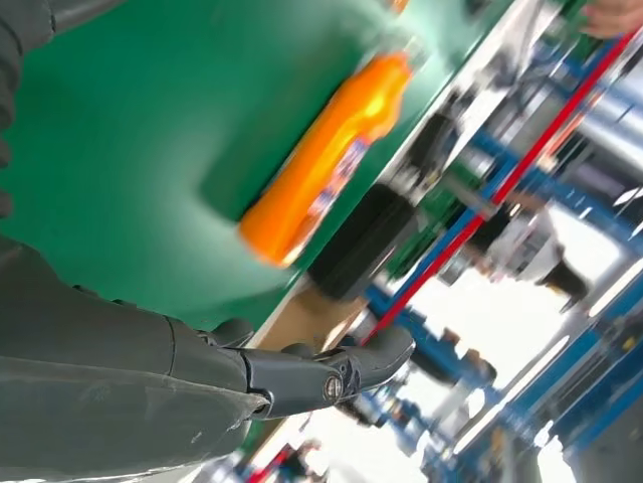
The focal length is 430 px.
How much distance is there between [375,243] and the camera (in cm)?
86.5

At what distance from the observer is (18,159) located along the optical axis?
25.9cm

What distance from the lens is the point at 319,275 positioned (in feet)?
2.895

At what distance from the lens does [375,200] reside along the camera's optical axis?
0.868 m

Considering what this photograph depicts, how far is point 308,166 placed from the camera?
0.486m

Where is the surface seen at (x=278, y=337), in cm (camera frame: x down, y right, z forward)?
(22.1, -9.9, 98.8)

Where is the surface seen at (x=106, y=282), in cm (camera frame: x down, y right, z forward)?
(3.9, -20.7, 40.7)

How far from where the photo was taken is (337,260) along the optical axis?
2.859 feet

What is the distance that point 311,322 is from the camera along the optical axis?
3.218 ft

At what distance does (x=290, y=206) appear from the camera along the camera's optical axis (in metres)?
0.497

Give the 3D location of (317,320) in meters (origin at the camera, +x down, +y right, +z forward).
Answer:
(0.180, -0.009, 0.981)

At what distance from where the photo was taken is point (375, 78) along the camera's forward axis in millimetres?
472
